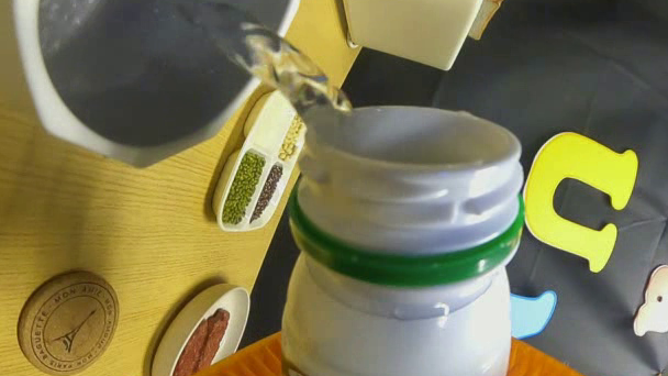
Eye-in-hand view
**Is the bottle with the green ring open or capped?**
Open, with no cap

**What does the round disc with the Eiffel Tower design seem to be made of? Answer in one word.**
Wood

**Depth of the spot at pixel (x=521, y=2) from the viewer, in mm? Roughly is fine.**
Roughly 740 millimeters

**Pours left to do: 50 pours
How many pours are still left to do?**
50 pours

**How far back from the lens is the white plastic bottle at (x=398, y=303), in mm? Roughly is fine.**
Roughly 65 millimeters

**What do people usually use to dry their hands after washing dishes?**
A towel

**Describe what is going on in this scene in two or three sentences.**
Clear liquid is being poured from a container at the upper left towards a white bottle. Behind it are a yellowish tabletop with small dishes of food and a dark surface with colorful cutout shapes, including a yellow one like a letter U.

